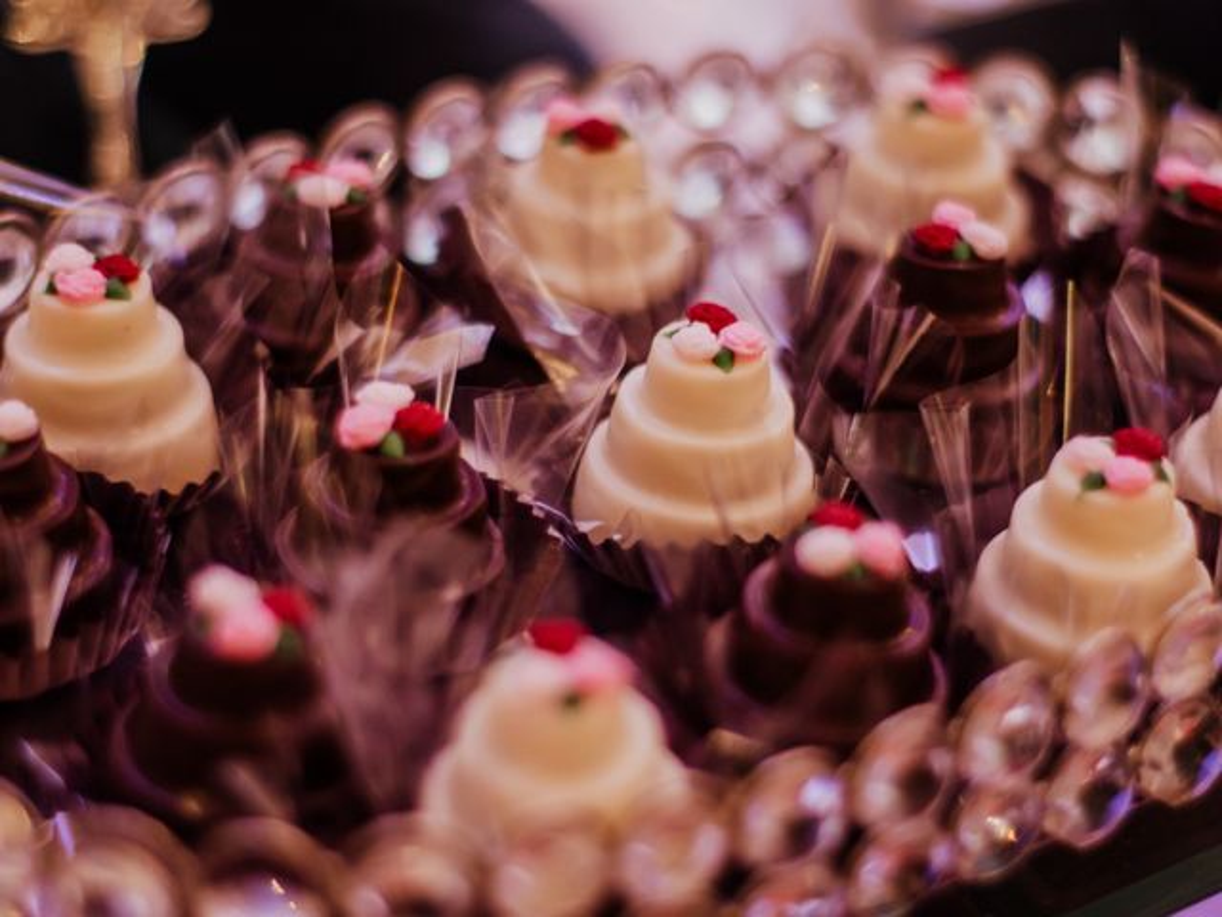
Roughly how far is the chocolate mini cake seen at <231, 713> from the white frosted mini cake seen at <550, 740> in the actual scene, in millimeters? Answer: approximately 46 mm
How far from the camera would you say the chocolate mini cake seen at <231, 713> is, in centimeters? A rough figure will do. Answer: approximately 38 cm
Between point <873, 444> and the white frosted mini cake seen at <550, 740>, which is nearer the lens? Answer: the white frosted mini cake seen at <550, 740>
